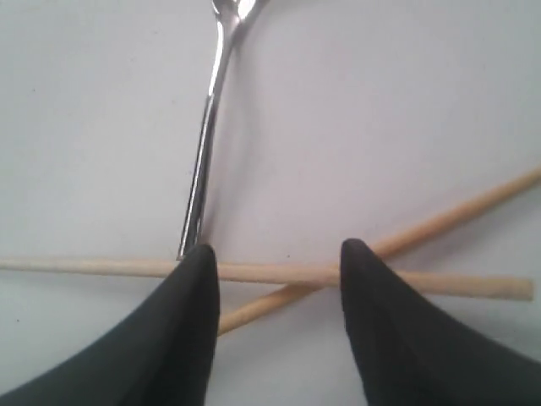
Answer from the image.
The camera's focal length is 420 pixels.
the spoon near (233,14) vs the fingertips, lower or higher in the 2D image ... higher
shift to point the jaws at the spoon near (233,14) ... 1.4 cm left, 7.7 cm up
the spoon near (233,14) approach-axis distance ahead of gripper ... 9.4 cm
